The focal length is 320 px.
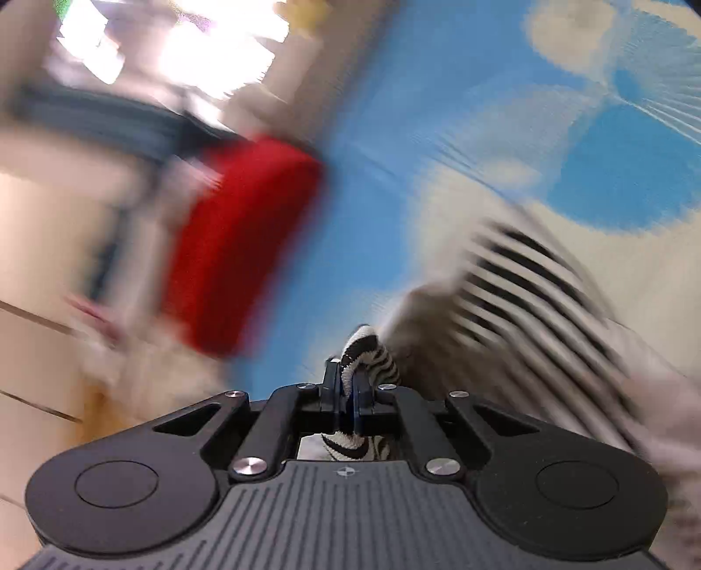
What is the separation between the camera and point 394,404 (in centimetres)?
9.2

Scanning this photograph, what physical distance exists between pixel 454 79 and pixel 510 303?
1.141 feet

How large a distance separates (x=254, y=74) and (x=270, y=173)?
0.645m

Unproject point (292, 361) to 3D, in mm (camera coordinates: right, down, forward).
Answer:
(-100, 121, 598)

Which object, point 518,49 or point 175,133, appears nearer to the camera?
point 518,49

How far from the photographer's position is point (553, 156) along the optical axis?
9.44 inches

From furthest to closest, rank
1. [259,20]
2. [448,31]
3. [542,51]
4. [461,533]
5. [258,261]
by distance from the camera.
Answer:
1. [259,20]
2. [258,261]
3. [448,31]
4. [542,51]
5. [461,533]

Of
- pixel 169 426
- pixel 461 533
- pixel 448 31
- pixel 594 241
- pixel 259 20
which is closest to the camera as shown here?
pixel 461 533

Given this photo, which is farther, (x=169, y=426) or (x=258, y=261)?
(x=258, y=261)

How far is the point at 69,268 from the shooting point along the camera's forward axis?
3.642 ft

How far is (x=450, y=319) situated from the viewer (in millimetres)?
289

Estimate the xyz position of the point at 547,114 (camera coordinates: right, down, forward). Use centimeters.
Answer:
(20.2, -18.2, 24.6)

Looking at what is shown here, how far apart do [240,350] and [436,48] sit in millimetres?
873

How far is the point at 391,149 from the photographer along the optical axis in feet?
1.598

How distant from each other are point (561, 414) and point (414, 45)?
0.656m

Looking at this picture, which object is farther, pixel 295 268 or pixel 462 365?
pixel 295 268

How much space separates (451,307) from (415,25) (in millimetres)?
635

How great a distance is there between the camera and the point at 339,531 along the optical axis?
0.042 meters

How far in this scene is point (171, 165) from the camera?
750mm

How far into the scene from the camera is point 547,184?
243mm

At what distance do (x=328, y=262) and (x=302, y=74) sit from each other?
739mm

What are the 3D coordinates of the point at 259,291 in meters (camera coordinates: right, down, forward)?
(-0.223, -0.011, 0.819)

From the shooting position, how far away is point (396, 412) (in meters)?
0.089
